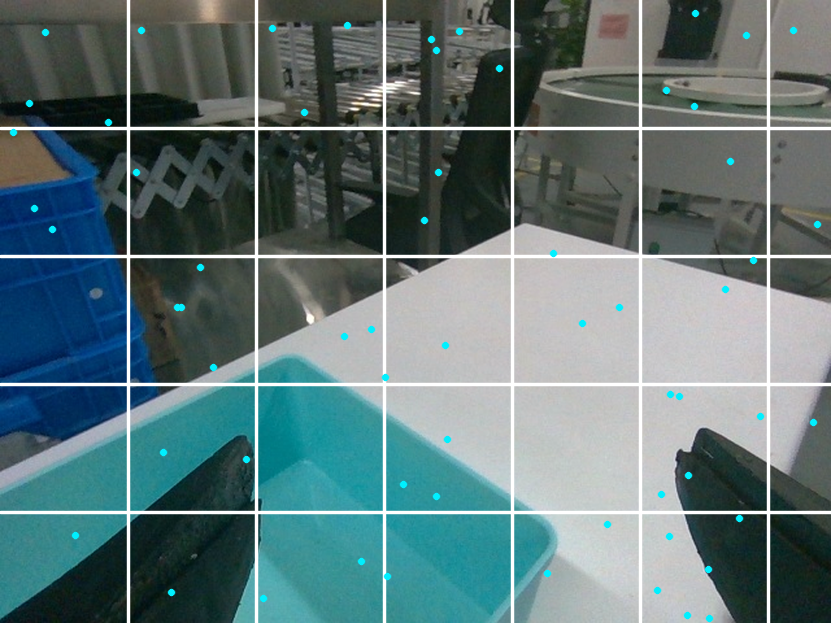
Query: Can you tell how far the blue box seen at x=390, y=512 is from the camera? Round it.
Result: About 15 in.
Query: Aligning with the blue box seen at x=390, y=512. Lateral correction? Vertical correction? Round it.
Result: You'd go 1 in left and 9 in down.
